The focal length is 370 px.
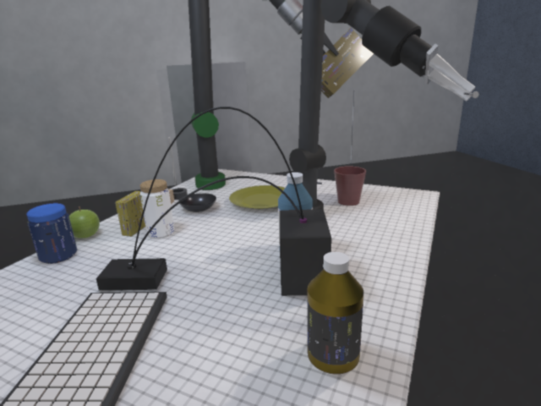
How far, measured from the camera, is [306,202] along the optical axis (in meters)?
0.701

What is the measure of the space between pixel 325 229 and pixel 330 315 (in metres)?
0.189

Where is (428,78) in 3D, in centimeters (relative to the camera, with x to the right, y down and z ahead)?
(26.3, -20.7, 62.2)

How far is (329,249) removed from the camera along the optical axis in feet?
1.931

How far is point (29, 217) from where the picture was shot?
2.361 ft

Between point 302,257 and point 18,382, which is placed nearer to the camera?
point 18,382

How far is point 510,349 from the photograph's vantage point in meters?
1.346

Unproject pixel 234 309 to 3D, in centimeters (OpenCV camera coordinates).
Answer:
(-5.7, 16.9, 59.6)

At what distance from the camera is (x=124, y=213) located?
32.93 inches

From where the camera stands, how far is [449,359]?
131.6cm

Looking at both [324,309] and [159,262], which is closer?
[324,309]

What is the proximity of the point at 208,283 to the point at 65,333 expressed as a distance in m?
0.229

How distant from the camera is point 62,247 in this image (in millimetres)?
749

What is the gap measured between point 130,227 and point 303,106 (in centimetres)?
47.1

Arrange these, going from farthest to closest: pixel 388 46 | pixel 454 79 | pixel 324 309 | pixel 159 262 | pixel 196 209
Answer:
pixel 196 209 > pixel 159 262 > pixel 388 46 > pixel 454 79 > pixel 324 309

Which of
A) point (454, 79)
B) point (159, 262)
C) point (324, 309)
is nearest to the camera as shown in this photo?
point (324, 309)

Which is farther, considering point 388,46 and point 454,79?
point 388,46

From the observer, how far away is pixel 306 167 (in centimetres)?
84.4

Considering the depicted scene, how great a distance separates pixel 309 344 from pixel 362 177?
562 millimetres

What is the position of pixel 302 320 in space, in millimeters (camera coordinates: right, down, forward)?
(48, 177, 566)

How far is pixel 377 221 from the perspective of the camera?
0.887m

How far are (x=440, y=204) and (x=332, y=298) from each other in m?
2.478

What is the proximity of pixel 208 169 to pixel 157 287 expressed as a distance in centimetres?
53.6
